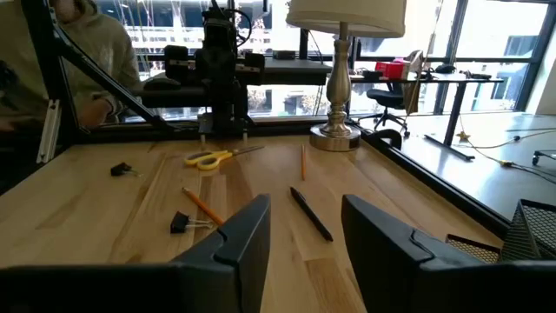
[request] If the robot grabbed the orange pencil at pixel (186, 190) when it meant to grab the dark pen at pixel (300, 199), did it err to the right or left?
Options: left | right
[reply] left
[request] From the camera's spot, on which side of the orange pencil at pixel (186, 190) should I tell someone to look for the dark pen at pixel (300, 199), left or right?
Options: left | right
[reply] right
